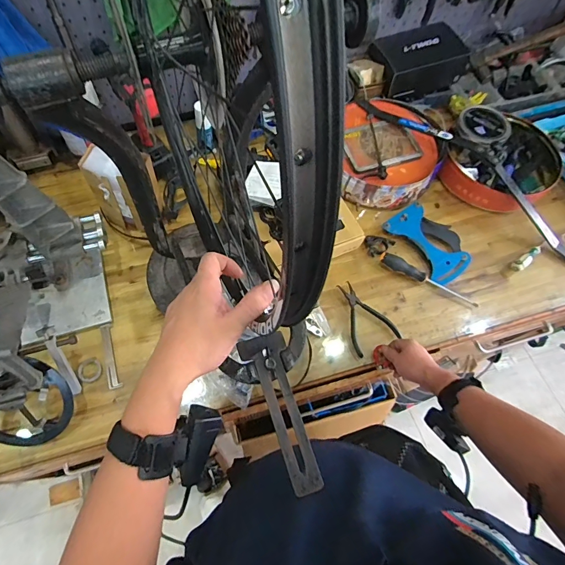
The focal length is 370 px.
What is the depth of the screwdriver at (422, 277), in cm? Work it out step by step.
Edge pixels: (379, 258), (478, 304)
Real size across the line of sight ≈ 24.0 cm
Apparent size = √((478 - 379)² + (304 - 258)²) = 109 px
Distance = focal length × real size / apparent size = 370 × 24.0 / 109 = 81.5 cm
